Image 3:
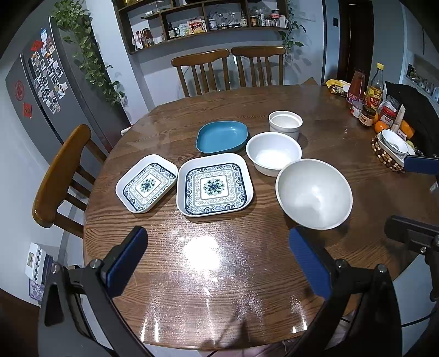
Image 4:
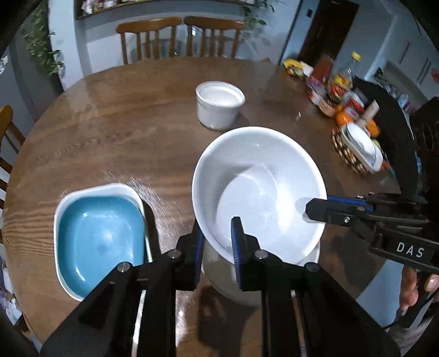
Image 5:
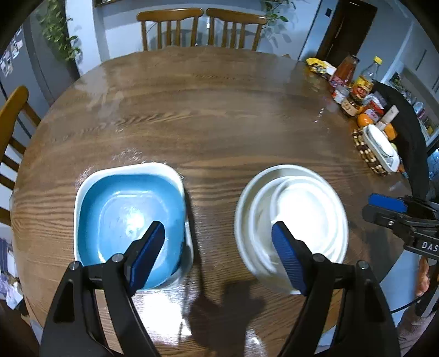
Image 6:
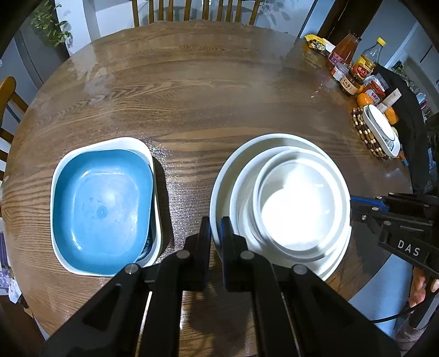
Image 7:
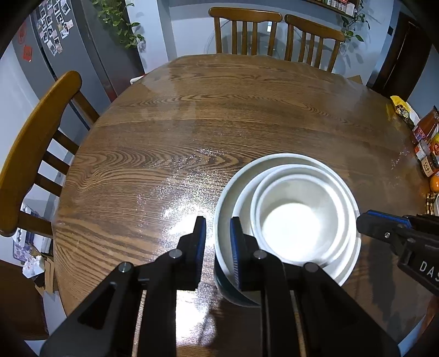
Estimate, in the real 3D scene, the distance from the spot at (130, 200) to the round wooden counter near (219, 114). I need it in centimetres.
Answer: 20.2 cm
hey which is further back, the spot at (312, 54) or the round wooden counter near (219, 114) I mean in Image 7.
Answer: The spot at (312, 54) is farther.
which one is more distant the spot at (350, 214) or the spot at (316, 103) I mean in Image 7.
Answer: I'd go with the spot at (316, 103).
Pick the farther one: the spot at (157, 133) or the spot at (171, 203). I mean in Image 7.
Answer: The spot at (157, 133) is deeper.
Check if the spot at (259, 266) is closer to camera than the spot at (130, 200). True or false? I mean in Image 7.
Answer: True
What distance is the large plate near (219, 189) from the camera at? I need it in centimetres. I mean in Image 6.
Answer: Approximately 12.3 cm.
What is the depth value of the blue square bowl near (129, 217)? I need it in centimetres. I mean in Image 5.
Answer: The camera is 17.2 cm from the blue square bowl near (129, 217).
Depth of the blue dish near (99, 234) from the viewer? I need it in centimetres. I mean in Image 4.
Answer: Depth: 16.3 cm.
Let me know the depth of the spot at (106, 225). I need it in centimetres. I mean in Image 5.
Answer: 16.0 cm from the camera.
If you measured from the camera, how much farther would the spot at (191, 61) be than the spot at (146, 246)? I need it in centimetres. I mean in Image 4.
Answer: 31.8 cm, approximately.
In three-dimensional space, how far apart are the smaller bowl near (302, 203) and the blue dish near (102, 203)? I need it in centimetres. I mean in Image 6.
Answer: 20.5 cm or so.
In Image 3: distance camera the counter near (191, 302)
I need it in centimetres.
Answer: About 20.8 cm from the camera.
